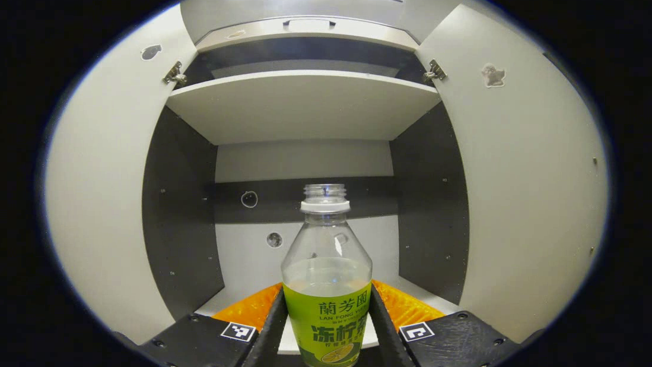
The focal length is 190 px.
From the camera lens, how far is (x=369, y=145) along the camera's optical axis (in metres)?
0.51

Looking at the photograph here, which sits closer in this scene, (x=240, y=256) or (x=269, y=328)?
(x=269, y=328)

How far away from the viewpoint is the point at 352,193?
1.539ft

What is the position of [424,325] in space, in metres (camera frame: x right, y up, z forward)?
(0.049, -0.078, 0.059)

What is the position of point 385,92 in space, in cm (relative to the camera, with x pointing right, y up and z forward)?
(10.0, 17.8, 28.0)

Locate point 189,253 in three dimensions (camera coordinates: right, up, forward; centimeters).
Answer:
(-26.4, -14.6, 27.1)

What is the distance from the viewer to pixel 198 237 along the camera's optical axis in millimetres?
321

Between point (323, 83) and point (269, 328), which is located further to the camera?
point (323, 83)

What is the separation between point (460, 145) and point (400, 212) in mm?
276

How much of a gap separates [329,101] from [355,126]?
0.410 feet

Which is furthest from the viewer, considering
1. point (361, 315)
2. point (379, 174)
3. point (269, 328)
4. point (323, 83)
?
point (379, 174)

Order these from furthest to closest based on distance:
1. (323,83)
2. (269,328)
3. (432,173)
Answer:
(432,173), (323,83), (269,328)

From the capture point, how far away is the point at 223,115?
305 millimetres

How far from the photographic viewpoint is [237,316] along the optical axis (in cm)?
7.8

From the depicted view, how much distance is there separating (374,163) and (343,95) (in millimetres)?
252

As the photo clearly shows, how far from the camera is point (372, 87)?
0.872 feet

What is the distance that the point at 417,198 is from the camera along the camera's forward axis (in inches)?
15.15

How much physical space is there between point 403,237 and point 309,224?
413mm

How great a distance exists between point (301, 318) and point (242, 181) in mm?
411

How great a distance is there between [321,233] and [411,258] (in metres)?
0.40

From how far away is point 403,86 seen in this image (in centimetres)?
25.6

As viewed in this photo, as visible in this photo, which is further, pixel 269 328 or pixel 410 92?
pixel 410 92

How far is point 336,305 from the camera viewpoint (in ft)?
0.27
